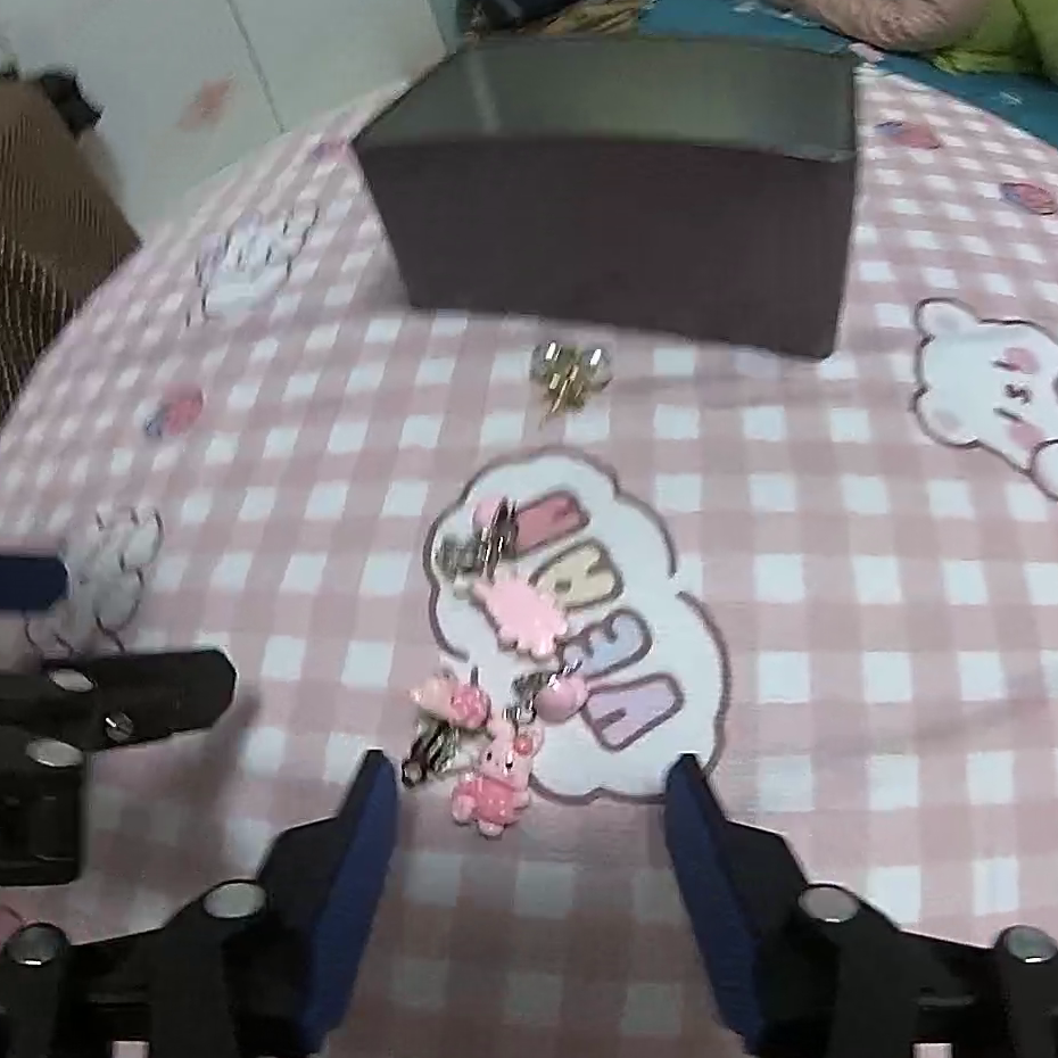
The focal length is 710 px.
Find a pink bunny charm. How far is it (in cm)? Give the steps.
Position in the image: (494, 795)
Opposite edges: (476, 825), (527, 727)
Size in pixels = sqrt((527 - 476)^2 + (825 - 727)^2) = 110 px
True size: about 2.4 cm
Depth = focal length * true size / size in pixels = 710 * 2.4 / 110 = 15.5 cm
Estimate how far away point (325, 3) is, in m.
0.930
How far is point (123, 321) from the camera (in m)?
0.276
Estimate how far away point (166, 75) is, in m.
0.882
